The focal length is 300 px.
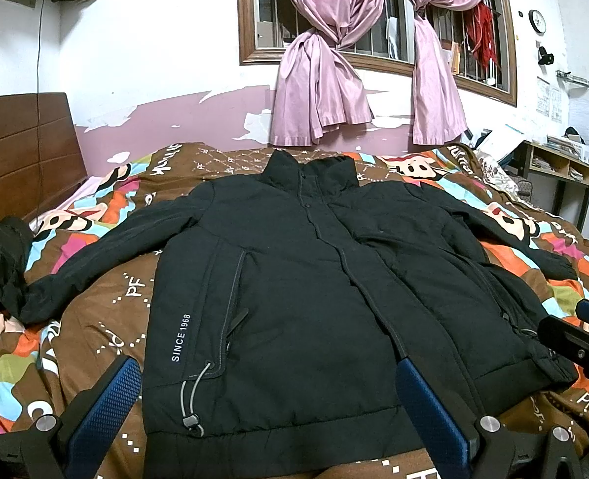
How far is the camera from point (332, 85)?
1.27m

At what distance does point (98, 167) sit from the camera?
1.26 m

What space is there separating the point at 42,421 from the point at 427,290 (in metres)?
0.34

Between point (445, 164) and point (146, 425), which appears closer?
point (146, 425)

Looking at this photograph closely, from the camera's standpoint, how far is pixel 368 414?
0.18m

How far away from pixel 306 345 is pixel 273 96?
4.402 ft

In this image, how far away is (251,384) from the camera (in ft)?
0.66

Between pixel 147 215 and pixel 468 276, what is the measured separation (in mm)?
522

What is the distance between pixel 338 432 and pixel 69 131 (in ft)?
5.00

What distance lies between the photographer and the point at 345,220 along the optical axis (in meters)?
0.54

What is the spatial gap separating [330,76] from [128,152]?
3.357ft

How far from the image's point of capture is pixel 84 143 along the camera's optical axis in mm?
1188

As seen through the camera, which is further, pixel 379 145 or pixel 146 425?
pixel 379 145

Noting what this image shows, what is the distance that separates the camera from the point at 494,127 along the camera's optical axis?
155.0 cm

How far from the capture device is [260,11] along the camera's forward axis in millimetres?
1184

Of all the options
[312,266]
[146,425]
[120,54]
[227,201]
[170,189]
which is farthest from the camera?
[120,54]

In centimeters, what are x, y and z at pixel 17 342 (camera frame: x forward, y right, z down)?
(27.6, -39.4, 13.7)

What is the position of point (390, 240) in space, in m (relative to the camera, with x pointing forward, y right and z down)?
(0.424, 0.139, 0.000)

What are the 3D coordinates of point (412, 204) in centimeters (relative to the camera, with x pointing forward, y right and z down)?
(55.4, 22.8, -7.0)

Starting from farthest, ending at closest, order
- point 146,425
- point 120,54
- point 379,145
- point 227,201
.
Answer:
point 379,145 → point 120,54 → point 227,201 → point 146,425

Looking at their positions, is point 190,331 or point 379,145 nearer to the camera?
point 190,331

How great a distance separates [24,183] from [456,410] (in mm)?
1206

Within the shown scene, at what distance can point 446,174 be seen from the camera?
1.22 m
